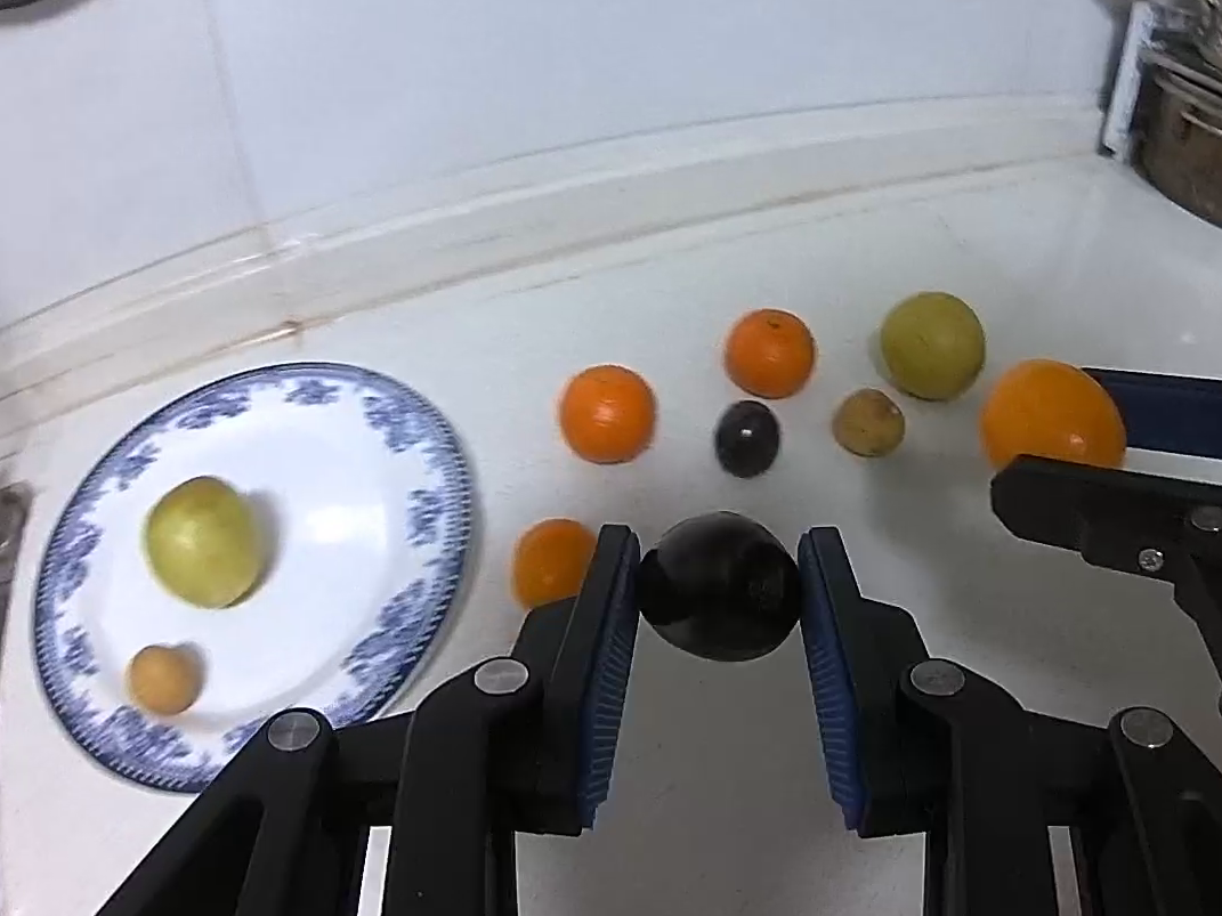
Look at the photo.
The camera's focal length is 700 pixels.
The breadth of the dark round fruit seen at (x=722, y=590) is about 2.7 cm.
Of the dark round fruit seen at (x=722, y=590) and the yellow-green fruit seen at (x=202, y=538), the one in front from the camera's view is the dark round fruit.
From where the picture was taken, the blue-rimmed white plate seen at (x=348, y=467) is about 27.3 cm away.
